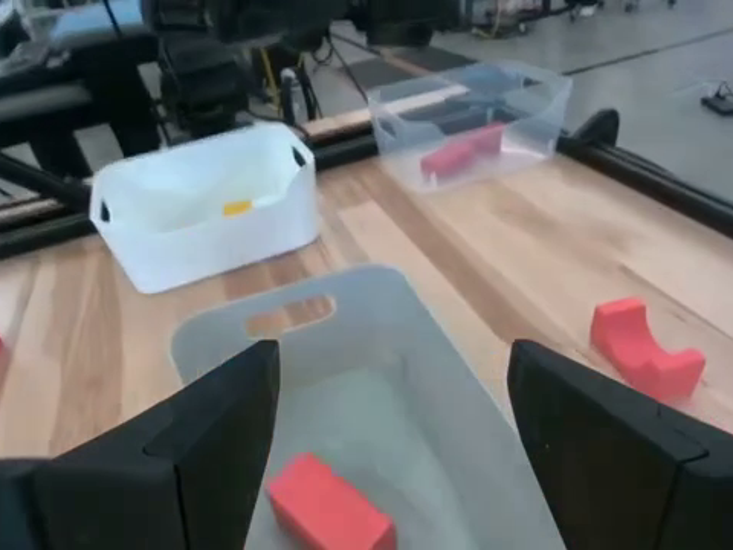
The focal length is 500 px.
Query: In which direction, right or left, would the orange block at (x=657, y=372) travel across the frame if it were brought toward the middle?
Result: Left
Query: Between the red cube at (x=324, y=512) and the orange block at (x=657, y=372), which would min() with key set to pixel x return, the red cube at (x=324, y=512) or the orange block at (x=657, y=372)?
Result: The red cube
